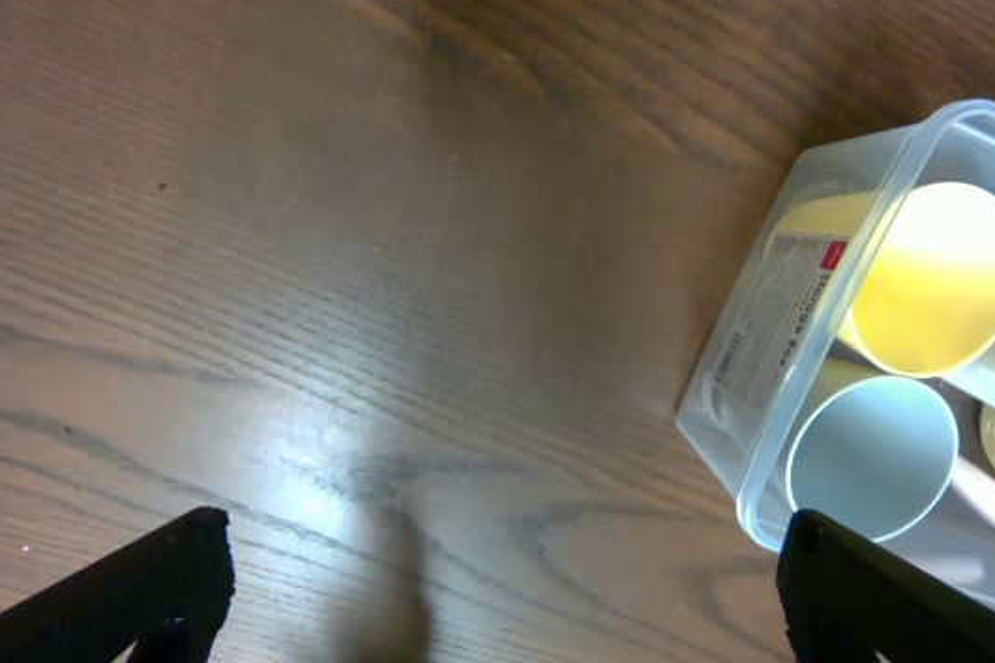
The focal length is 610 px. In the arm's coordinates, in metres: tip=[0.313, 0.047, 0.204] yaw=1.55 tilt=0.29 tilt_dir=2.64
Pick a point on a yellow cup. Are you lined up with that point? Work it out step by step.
Yellow cup: at (937, 279)
Where the gripper would land: (436, 309)
Error right in the picture: about 0.207 m
Error up in the picture: about 0.024 m
Picture right, in the arm's axes = (cos(yaw), sin(yaw)) = (cos(1.55), sin(1.55)) = (0.021, 1.000)
Picture up, in the arm's axes = (-sin(yaw), cos(yaw)) = (-1.000, 0.021)
Move = error right * picture right + error up * picture up = 0.207 * (0.021, 1.000) + 0.024 * (-1.000, 0.021) = (-0.020, 0.208) m
New position = tip + move = (0.313, 0.047) + (-0.020, 0.208) = (0.293, 0.255) m
Distance to move = sqrt((-0.020)^2 + 0.208^2) = 0.209 m
Lined up (within 0.02 m)? 0.209 >= 0.02, so no
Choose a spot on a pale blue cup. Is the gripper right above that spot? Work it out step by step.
Pale blue cup: at (868, 456)
Where the gripper would land: (436, 309)
Error right in the picture: about 0.197 m
Error up in the picture: about -0.060 m
Picture right, in the arm's axes = (cos(yaw), sin(yaw)) = (cos(1.55), sin(1.55)) = (0.021, 1.000)
Picture up, in the arm's axes = (-sin(yaw), cos(yaw)) = (-1.000, 0.021)
Move = error right * picture right + error up * picture up = 0.197 * (0.021, 1.000) + (-0.060) * (-1.000, 0.021) = (0.064, 0.196) m
New position = tip + move = (0.313, 0.047) + (0.064, 0.196) = (0.377, 0.243) m
Distance to move = sqrt(0.064^2 + 0.196^2) = 0.206 m
Lined up (within 0.02 m)? 0.206 >= 0.02, so no
